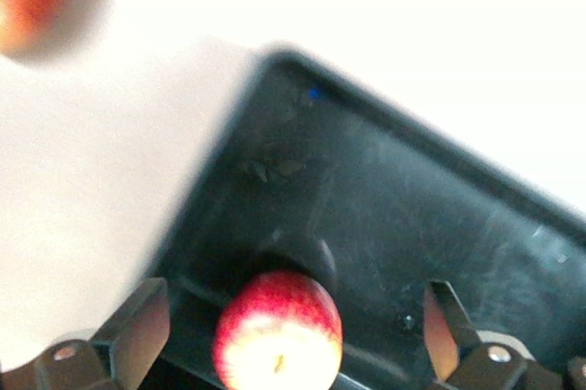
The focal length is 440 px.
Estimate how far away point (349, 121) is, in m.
0.283
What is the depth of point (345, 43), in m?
0.277
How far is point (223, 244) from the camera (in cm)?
29.6
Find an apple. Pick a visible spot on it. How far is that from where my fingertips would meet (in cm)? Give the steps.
Where the fingertips would meet: at (296, 304), depth ~ 16.4 cm
Apple: at (280, 337), depth ~ 23.4 cm
Ahead = object depth - fingertip depth = 23.4 - 16.4 = 7.0 cm
Right of the fingertips ~ -1.3 cm
Down from the fingertips ~ 4.5 cm
Distance = sqrt(ahead**2 + right**2 + down**2) = sqrt(7.0**2 + (-1.3)**2 + 4.5**2) = 8.4 cm
